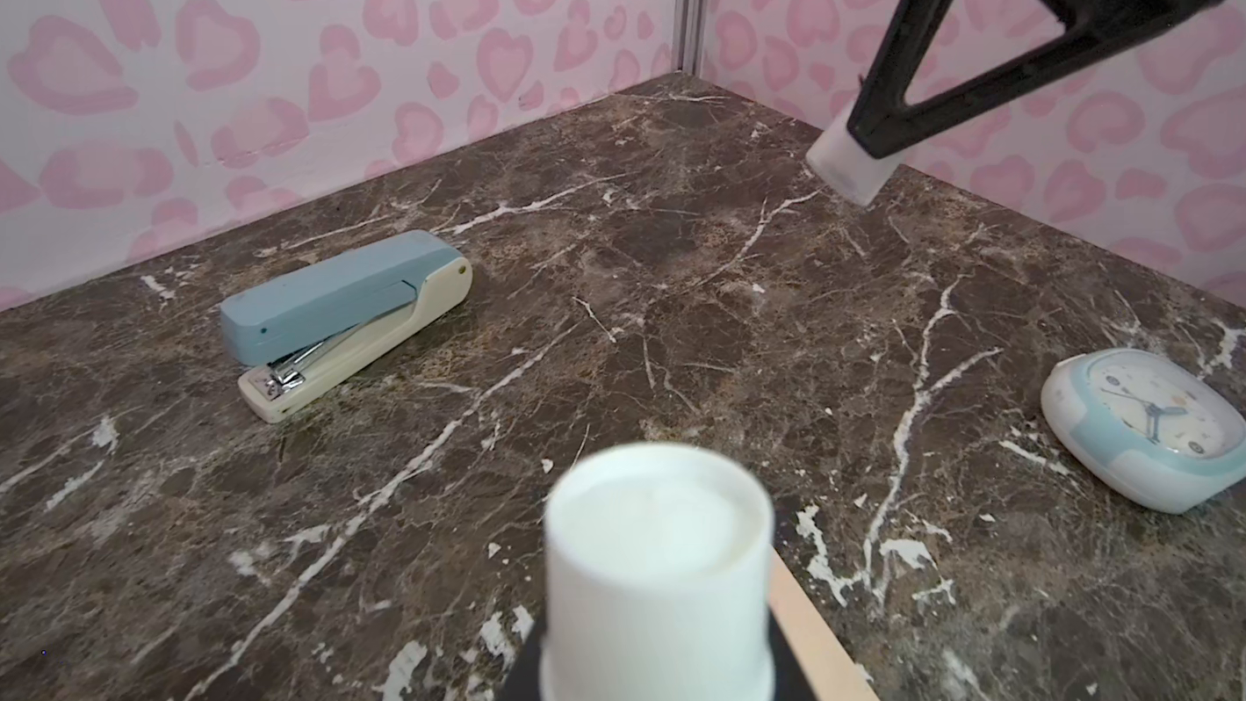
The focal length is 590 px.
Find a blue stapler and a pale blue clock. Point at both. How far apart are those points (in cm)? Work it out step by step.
Blue stapler: at (308, 325), depth: about 34.1 cm
Pale blue clock: at (1145, 424), depth: about 33.9 cm
Offset across the image: about 48.5 cm
Depth offset = 34.1 - 33.9 = 0.2 cm
Total distance = sqrt(offset across the image^2 + depth offset^2) = sqrt(48.5^2 + 0.2^2) = 48.5 cm
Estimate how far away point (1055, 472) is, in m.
0.358
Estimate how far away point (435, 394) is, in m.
0.372
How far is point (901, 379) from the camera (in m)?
0.406
